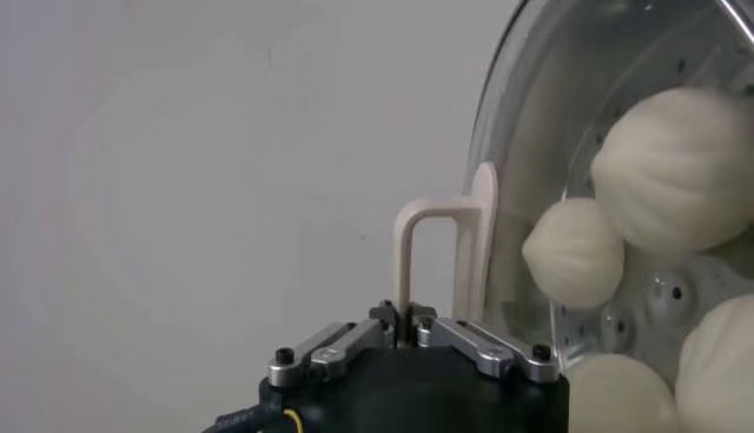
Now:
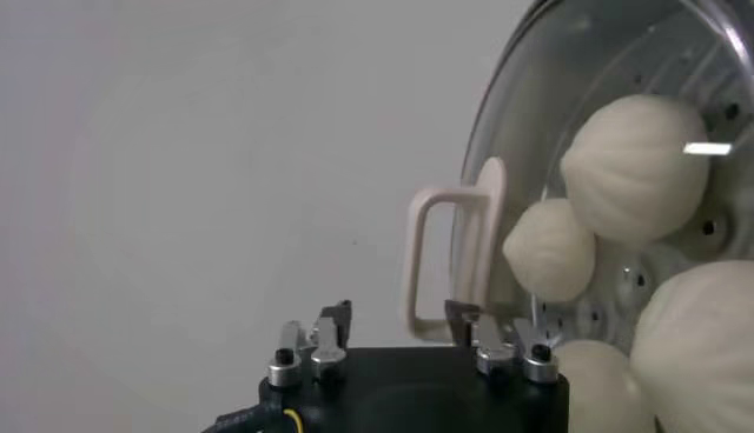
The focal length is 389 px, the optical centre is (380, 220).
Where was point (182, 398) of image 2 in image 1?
[186, 389]
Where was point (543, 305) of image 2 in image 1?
[563, 310]
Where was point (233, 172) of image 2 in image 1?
[237, 161]
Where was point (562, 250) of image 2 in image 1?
[587, 255]
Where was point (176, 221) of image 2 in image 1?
[178, 212]
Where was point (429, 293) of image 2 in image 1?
[438, 288]
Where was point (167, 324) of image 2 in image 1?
[171, 315]
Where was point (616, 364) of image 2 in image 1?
[647, 384]
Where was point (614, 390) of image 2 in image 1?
[645, 413]
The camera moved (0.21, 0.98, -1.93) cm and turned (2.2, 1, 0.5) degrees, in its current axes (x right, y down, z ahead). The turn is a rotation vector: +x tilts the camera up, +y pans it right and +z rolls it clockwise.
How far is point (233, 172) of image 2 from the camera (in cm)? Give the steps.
Match in image 1: (237, 161)
Lens distortion: small
Corrected for the turn = (237, 161) rotated by (-2.2, -1, -0.5) degrees = (230, 177)
Parallax in y = 177 − 172 = 5 px, too small to triangulate
Estimated depth ≈ 51.5 cm
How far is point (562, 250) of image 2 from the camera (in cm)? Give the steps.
Match in image 1: (587, 255)
Lens distortion: small
Corrected for the turn = (587, 255) rotated by (-2.2, -1, -0.5) degrees = (580, 268)
Parallax in x = 580 − 562 = 18 px
Pixels from centre = 580 − 380 = 200 px
Depth = (focal length × move right − pixels from centre × move ahead) ÷ parallax = (389 × 0.21 − 200 × (-1.93)) ÷ 18 = (81.69 − (-386)) ÷ 18 = 467.69 ÷ 18 = 26.0 cm
